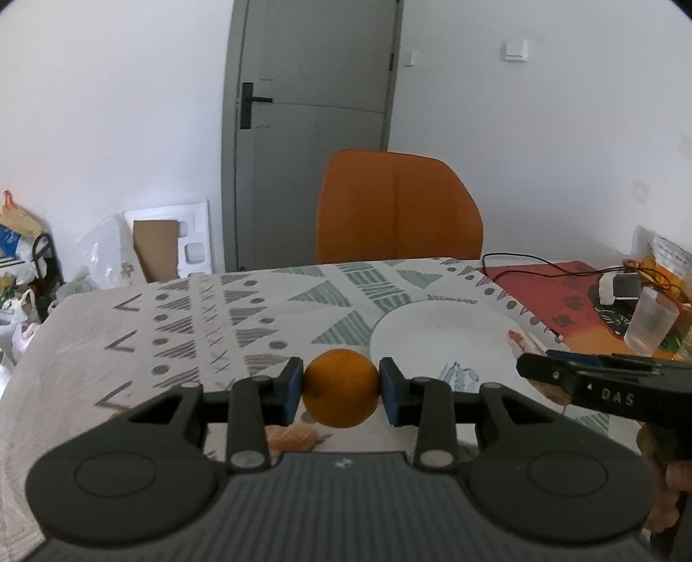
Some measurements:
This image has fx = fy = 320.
**What's the range from the camera to the spot at pixel (139, 54)? Roughly is fine. Tell me briefly.**
Approximately 38 inches.

**Could you check which is nearer to the camera, the spot at pixel (120, 156) or the spot at pixel (408, 267)? Answer in a sentence.**
The spot at pixel (408, 267) is closest.

**How far is the spot at pixel (272, 170) from where the picture was taken? Roughly is fine. Answer in a sentence.**
It's roughly 60 inches from the lens.

**Which one is deeper in the image, the spot at pixel (305, 270) or the spot at pixel (235, 528)? Answer in a sentence.**
The spot at pixel (305, 270) is the more distant one.

**What's the depth of the spot at pixel (438, 349) in this frame? Roughly is fine. Answer in a sentence.**
The depth is 13 inches.

**Length of the straight line joining the spot at pixel (120, 156) and the spot at pixel (408, 267)? Roughly is fine. Tell me briefly.**
About 59 inches, straight-line.

**How far is it from the spot at pixel (272, 170) over to the spot at pixel (438, 349)? Roughly is fine. Answer in a sentence.**
They're about 57 inches apart.

